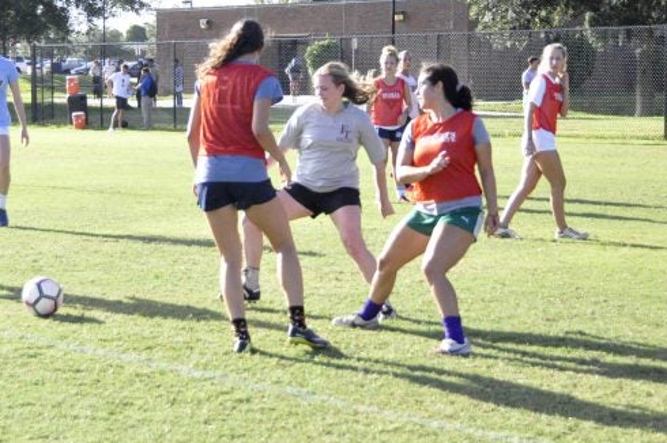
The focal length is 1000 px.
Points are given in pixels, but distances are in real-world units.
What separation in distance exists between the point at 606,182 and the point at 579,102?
75.2ft

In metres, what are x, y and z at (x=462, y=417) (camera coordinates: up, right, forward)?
(-0.97, 0.63, 5.00)

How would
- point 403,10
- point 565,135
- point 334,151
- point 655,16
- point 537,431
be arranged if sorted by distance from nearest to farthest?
point 537,431 → point 334,151 → point 565,135 → point 655,16 → point 403,10

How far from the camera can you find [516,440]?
184 inches

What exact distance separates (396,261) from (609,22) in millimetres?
32042

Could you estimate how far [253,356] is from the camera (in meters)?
6.03

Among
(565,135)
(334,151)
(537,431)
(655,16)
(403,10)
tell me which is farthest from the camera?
(403,10)

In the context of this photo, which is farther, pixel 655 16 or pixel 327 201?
pixel 655 16

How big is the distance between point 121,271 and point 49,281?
67.4 inches

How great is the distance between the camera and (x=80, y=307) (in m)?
7.27

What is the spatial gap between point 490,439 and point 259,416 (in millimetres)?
1123

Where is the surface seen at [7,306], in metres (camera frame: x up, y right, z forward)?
(-0.62, -2.38, 7.28)

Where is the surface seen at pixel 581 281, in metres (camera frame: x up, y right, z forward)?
(-0.50, 2.05, 8.35)

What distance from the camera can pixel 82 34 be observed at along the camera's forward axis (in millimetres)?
47467

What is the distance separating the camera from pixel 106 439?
4.62m

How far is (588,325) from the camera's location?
6913 mm

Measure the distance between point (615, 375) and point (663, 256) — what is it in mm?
4091

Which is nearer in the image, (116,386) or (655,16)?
(116,386)

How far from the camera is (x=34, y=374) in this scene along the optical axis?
5.60 metres

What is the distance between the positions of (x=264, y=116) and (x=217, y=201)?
0.59 metres

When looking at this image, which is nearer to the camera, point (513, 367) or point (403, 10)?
point (513, 367)

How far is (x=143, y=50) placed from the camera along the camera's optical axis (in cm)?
4141

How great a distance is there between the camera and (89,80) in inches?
2346
